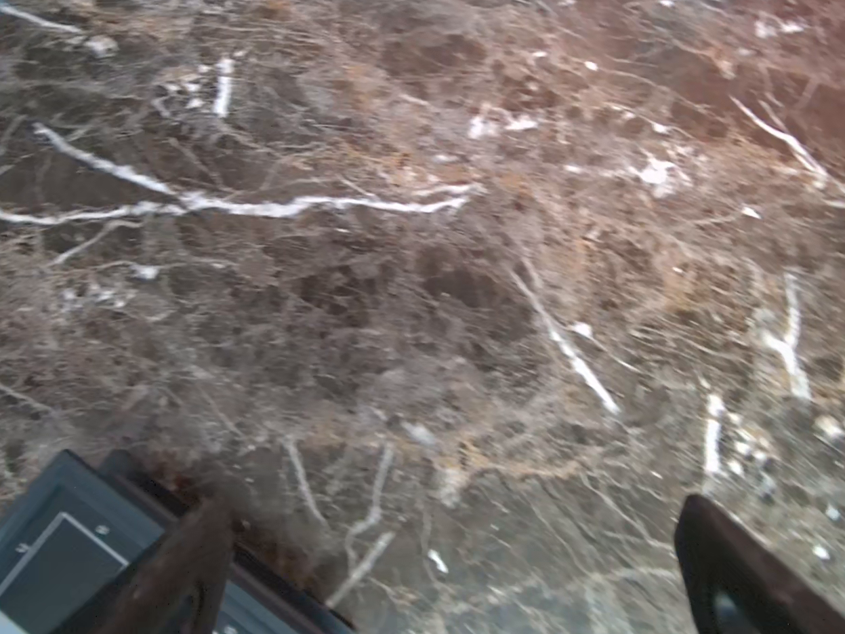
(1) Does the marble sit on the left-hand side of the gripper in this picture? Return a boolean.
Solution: False
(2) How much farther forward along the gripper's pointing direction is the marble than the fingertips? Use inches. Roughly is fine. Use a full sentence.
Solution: Counting only the direction the gripper points, the marble is ahead of the jaw tips by 7 inches.
